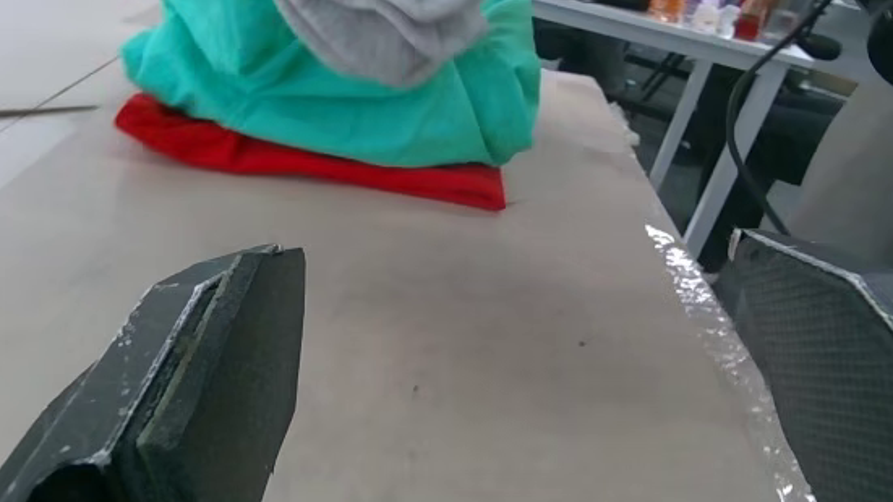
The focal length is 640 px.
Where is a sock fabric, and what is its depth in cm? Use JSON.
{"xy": [196, 141], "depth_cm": 33.9}
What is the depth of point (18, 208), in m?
0.28
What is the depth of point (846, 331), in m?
0.07
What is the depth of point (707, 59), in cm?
116.5
